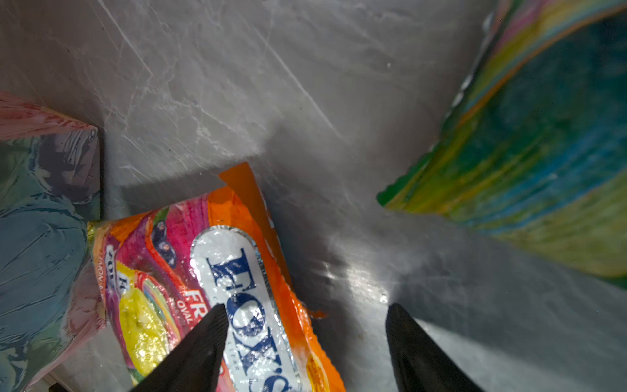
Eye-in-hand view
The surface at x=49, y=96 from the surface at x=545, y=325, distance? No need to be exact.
36 centimeters.

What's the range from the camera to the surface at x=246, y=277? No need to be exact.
10 centimeters.

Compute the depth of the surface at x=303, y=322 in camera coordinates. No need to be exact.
11 centimeters.

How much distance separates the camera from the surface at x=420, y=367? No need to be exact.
7 centimeters.

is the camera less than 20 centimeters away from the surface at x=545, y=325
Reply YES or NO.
YES.

